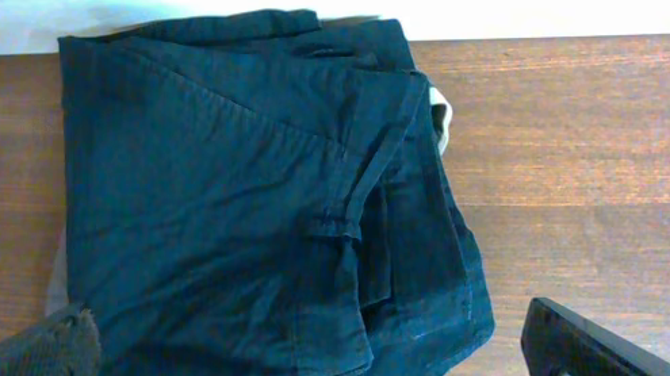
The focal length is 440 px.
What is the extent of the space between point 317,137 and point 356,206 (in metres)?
0.057

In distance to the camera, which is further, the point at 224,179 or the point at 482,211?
the point at 482,211

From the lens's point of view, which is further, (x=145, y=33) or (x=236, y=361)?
(x=145, y=33)

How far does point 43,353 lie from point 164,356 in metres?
0.212

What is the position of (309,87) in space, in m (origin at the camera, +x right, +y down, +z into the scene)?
(-0.019, -0.072, 0.312)

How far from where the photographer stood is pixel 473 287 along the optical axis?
10.52 inches

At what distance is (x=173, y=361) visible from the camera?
0.264 m

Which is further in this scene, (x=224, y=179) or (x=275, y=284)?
(x=224, y=179)

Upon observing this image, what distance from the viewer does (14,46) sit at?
38.9cm

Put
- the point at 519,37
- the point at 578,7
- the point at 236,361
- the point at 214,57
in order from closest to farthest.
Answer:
1. the point at 236,361
2. the point at 214,57
3. the point at 578,7
4. the point at 519,37

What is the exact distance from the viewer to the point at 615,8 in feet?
1.170

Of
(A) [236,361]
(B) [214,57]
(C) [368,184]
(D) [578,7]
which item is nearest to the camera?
(A) [236,361]

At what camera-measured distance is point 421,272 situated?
0.855 feet

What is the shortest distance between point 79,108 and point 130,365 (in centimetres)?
17.5

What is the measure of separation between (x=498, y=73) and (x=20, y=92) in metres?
0.439

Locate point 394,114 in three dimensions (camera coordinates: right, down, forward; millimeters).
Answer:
(40, -50, 298)

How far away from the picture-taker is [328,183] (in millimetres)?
292

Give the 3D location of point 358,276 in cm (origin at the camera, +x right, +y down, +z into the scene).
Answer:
(1.3, 5.3, 26.5)

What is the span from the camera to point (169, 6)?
1.114ft

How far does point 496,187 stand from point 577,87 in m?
0.117

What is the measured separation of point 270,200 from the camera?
0.295 m

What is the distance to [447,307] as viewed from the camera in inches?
10.12

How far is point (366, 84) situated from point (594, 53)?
0.229 metres
